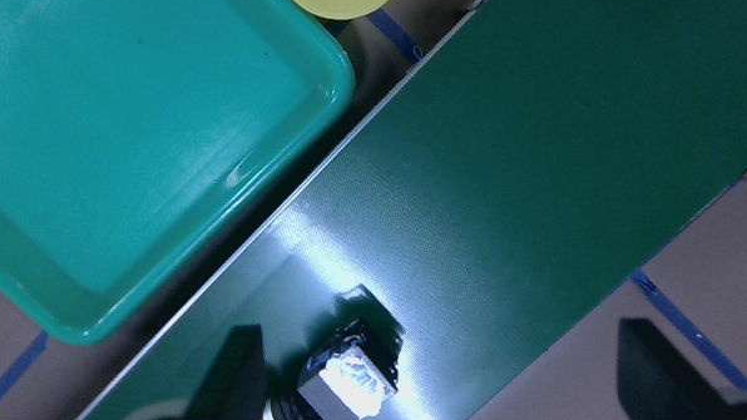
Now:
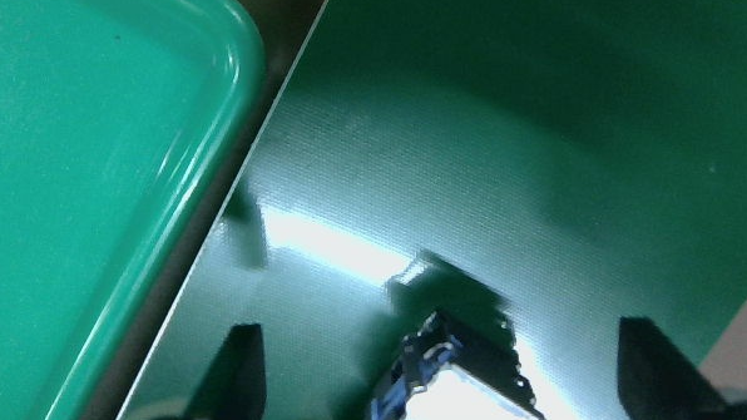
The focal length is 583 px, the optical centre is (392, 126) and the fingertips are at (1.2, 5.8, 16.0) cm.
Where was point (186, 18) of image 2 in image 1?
[313, 54]
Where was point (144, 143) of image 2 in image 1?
[261, 121]
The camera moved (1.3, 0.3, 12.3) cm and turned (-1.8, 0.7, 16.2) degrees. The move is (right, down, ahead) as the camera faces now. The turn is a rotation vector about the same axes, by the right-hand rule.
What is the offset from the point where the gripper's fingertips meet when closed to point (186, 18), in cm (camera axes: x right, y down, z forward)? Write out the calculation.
Same point in image 1: (313, 54)
Lens distortion: small
Without the rotation = (313, 54) rotated by (1.8, -0.7, -16.2) degrees = (286, 62)
Disparity in x = 286 − 186 = 100 px
Pixels from centre = 286 − 392 = -106 px
Depth = (focal length × move right − pixels from centre × move ahead) ÷ disparity = (583 × 1.3 − (-106) × 12.3) ÷ 100 = (757.9 − (-1303.8)) ÷ 100 = 2061.7 ÷ 100 = 20.6 cm
Right of the camera = (x − centre x) × depth ÷ focal length = (186 − 392) × 20.6 ÷ 583 = -7.3 cm
Down from the camera = (y − centre y) × depth ÷ focal length = (18 − 126) × 20.6 ÷ 583 = -3.8 cm
Offset = (right, down, depth) − fingertips = (-7.3, -3.8, 20.6) − (1.2, 5.8, 16.0) = (-8.5, -9.6, 4.6) cm
Between the fingers? no
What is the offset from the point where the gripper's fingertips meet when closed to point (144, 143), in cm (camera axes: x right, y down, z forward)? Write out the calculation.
Same point in image 1: (261, 121)
Lens distortion: small
Without the rotation = (261, 121) rotated by (1.8, -0.7, -16.2) degrees = (255, 141)
Disparity in x = 255 − 144 = 111 px
Pixels from centre = 255 − 392 = -137 px
Depth = (focal length × move right − pixels from centre × move ahead) ÷ disparity = (583 × 1.3 − (-137) × 12.3) ÷ 111 = (757.9 − (-1685.1)) ÷ 111 = 2443 ÷ 111 = 22.0 cm
Right of the camera = (x − centre x) × depth ÷ focal length = (144 − 392) × 22.0 ÷ 583 = -9.4 cm
Down from the camera = (y − centre y) × depth ÷ focal length = (143 − 126) × 22.0 ÷ 583 = 0.6 cm
Offset = (right, down, depth) − fingertips = (-9.4, 0.6, 22.0) − (1.2, 5.8, 16.0) = (-10.6, -5.2, 6.0) cm
Between the fingers? no
